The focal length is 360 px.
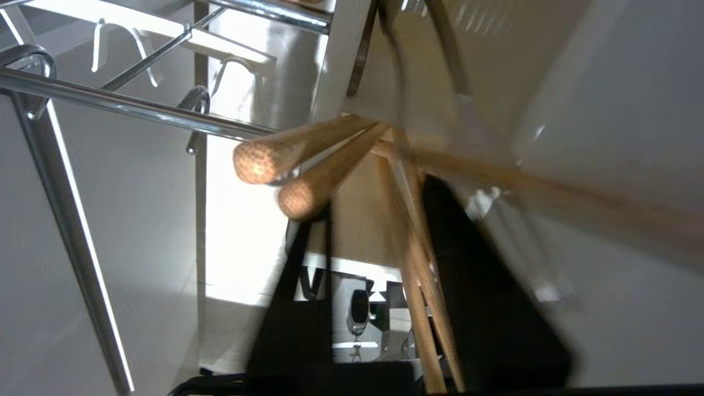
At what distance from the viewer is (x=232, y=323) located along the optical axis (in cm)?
138.7

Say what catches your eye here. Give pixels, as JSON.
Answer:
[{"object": "chopsticks", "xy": [323, 172]}]

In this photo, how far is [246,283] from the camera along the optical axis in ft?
4.08

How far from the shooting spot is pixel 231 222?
107.8 centimetres
